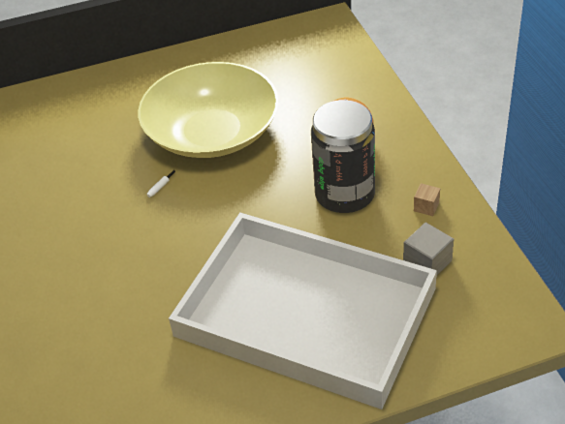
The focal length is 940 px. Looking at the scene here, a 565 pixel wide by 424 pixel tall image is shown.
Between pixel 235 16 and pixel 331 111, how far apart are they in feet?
1.374

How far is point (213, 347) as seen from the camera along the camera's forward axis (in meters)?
1.082

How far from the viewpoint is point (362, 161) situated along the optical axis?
45.63 inches

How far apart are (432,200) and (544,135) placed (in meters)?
0.671

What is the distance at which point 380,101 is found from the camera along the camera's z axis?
1375mm

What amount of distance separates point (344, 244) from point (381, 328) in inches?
4.54

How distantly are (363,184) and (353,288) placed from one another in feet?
0.461

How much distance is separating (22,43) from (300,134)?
17.56 inches

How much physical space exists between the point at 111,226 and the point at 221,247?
17.3cm

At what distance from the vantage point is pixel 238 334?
3.600 feet

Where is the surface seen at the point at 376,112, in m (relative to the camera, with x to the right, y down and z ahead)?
(0.136, -0.143, 1.357)

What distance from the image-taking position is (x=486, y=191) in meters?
2.421

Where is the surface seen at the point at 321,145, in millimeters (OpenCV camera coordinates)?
(47, -81, 1147)

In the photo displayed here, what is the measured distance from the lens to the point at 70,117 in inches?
55.04

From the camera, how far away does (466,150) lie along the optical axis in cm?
253.1

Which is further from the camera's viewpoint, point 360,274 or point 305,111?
point 305,111

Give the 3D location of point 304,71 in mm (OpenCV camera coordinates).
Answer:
(34, -215, 1436)

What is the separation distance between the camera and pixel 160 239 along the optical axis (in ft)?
3.985

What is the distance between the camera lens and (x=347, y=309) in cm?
111.1
